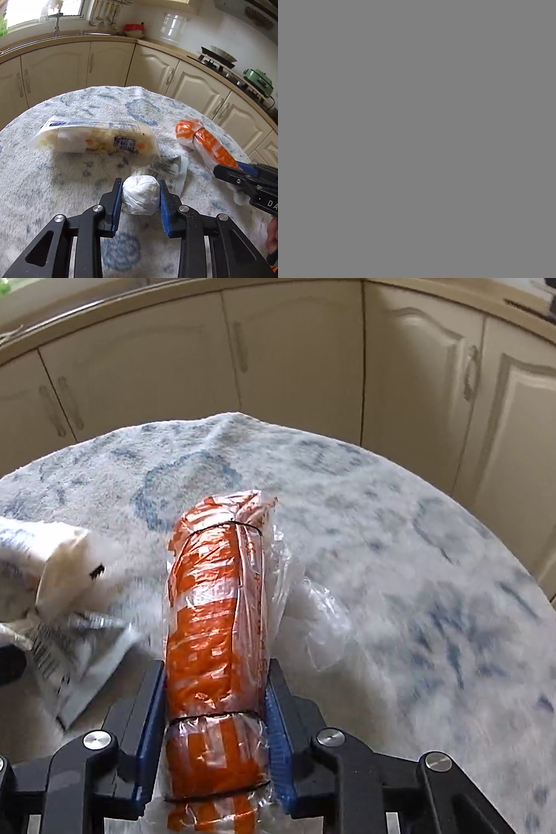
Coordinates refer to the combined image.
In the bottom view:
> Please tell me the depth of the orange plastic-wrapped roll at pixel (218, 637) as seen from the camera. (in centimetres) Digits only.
10.4
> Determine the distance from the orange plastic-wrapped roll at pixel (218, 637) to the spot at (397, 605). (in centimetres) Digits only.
9.3
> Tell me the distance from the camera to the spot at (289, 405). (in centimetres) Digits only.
96.5
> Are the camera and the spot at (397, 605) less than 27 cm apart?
yep
